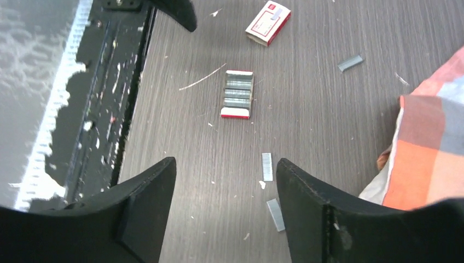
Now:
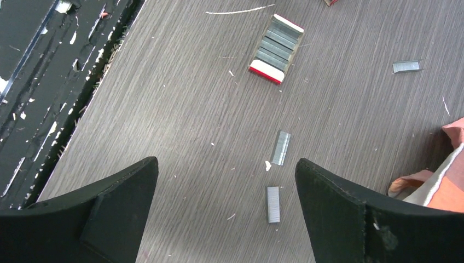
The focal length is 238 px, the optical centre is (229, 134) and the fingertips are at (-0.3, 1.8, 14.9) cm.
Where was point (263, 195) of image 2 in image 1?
[267, 209]
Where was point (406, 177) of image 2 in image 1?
[385, 152]
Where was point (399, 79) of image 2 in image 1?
[349, 75]
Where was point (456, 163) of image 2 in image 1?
[403, 126]
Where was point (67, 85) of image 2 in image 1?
[101, 176]
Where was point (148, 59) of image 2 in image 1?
[149, 138]
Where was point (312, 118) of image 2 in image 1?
[285, 133]
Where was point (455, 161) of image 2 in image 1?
[402, 124]
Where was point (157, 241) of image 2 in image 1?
out of view
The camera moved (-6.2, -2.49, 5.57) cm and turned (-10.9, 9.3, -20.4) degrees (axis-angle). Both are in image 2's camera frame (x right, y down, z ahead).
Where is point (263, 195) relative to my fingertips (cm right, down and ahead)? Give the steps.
In image 1: (267, 209)
Lens distortion: small
With the camera's turn undone = (267, 209) rotated by (10.9, -9.3, 20.4) degrees = (209, 163)
Shift in x = 209 - 263 = -54 px
Pixels from centre = 209 - 229 = -20 px
Depth = (focal length × move right - pixels from centre × move ahead) / shift = (238 × (-6.2) - (-20) × 5.57) / (-54) = (-1475.6 - (-111.4)) / (-54) = -1364.2 / (-54) = 25.3 cm
Right of the camera = (x - centre x) × depth / focal length = (263 - 229) × 25.3 / 238 = 3.6 cm
Down from the camera = (y - centre y) × depth / focal length = (195 - 134) × 25.3 / 238 = 6.5 cm
Offset = (right, down, depth) - fingertips = (3.6, 6.5, 25.3) - (-0.3, 1.8, 14.9) = (3.9, 4.7, 10.4) cm
Between the fingers? no
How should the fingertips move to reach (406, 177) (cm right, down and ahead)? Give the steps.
In image 1: (385, 152)
Lens distortion: small
With the camera's turn undone = (385, 152) rotated by (10.9, -9.3, 20.4) degrees = (327, 150)
Shift in x = 327 - 406 = -79 px
Pixels from centre = 327 - 229 = 98 px
Depth = (focal length × move right - pixels from centre × move ahead) / shift = (238 × (-6.2) - 98 × 5.57) / (-79) = (-1475.6 - 545.86) / (-79) = -2021.46 / (-79) = 25.6 cm
Right of the camera ≈ 19.4 cm
Down from the camera ≈ 4.8 cm
Offset = (right, down, depth) - fingertips = (19.4, 4.8, 25.6) - (-0.3, 1.8, 14.9) = (19.7, 3.0, 10.7) cm
Between the fingers? no
